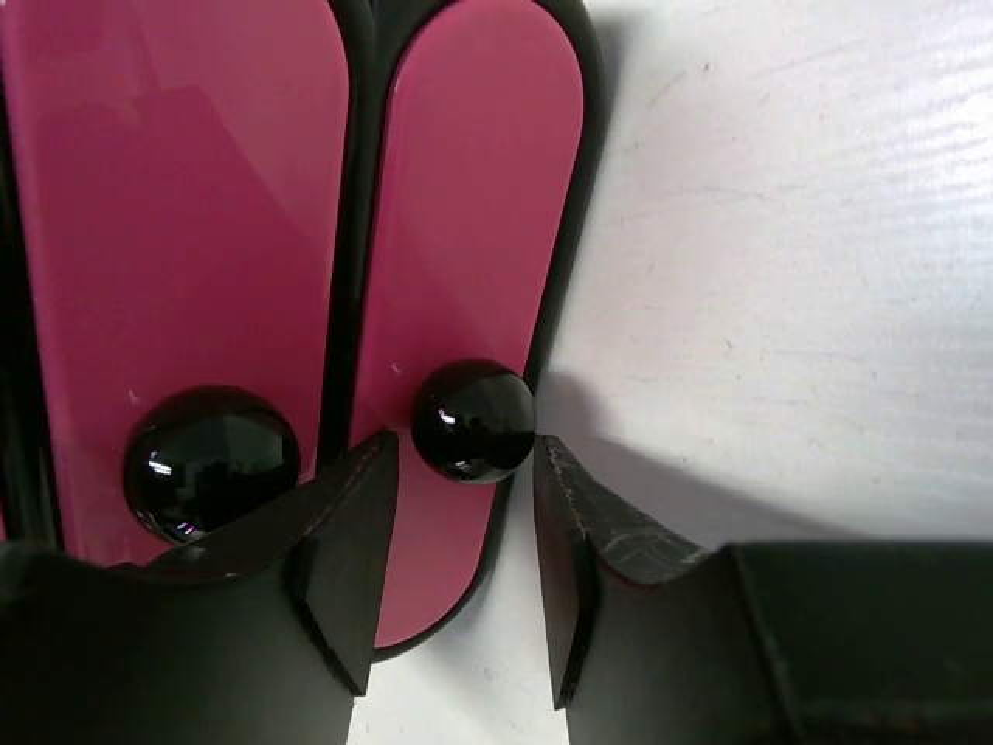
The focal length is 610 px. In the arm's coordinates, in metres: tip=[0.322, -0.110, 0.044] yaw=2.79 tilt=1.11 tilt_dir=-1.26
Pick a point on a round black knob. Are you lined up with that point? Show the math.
Round black knob: at (474, 407)
Where the gripper would land if lowered straight down: (462, 446)
Gap right in the picture ≈ 0.014 m
Gap up in the picture ≈ 0.013 m
Picture right, in the arm's axes = (cos(yaw), sin(yaw)) = (cos(2.79), sin(2.79)) = (-0.939, 0.344)
Picture up, in the arm's axes = (-sin(yaw), cos(yaw)) = (-0.344, -0.939)
Move = gap right · picture right + gap up · picture up = 0.014 · (-0.939, 0.344) + 0.013 · (-0.344, -0.939) = (-0.018, -0.007) m
New position = tip + move = (0.322, -0.110) + (-0.018, -0.007) = (0.304, -0.117) m
Distance to move = √((-0.018)² + (-0.007)²) = 0.019 m
Lined up (within 0.02 m)? 0.019 < 0.02, so yes
